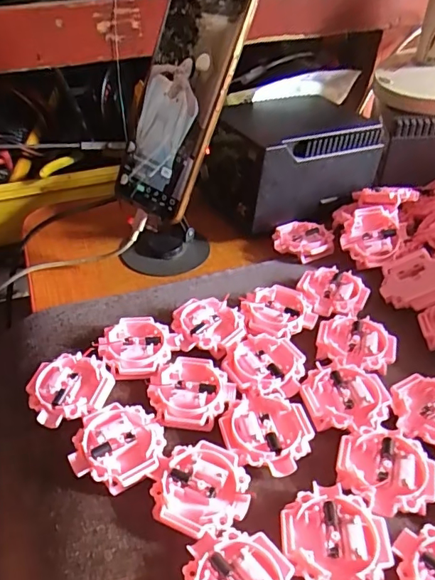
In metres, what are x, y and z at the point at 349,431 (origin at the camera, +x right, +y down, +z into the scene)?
(0.079, 0.085, 0.287)

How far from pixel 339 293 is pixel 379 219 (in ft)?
0.30

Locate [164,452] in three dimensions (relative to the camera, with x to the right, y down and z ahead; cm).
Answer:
(-3.1, 9.5, 27.0)

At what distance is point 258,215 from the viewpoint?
448 mm

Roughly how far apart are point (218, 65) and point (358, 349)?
0.22 metres

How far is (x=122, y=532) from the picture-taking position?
0.24m

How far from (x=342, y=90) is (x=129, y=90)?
23.9 cm

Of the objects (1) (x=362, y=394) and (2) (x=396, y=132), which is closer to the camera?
(1) (x=362, y=394)

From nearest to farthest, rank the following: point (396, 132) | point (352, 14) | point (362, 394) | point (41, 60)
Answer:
point (362, 394) → point (41, 60) → point (396, 132) → point (352, 14)

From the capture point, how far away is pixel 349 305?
378 millimetres

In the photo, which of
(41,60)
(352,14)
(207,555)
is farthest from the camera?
(352,14)

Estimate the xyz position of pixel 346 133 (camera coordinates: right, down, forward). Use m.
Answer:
(0.115, -0.139, 0.462)

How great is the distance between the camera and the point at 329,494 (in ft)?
0.83

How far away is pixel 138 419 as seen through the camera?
0.28 metres

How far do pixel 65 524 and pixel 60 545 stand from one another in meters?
0.01

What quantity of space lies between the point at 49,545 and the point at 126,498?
0.05 metres

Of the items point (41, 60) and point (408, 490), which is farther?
point (41, 60)

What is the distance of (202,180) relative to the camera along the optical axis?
0.51 metres

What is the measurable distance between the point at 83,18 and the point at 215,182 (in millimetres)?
181

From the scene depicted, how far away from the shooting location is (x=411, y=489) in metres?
0.26

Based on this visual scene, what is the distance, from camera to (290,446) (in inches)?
10.75

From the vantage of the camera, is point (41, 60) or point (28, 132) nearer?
point (41, 60)

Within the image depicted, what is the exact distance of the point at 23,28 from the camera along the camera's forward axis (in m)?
0.43
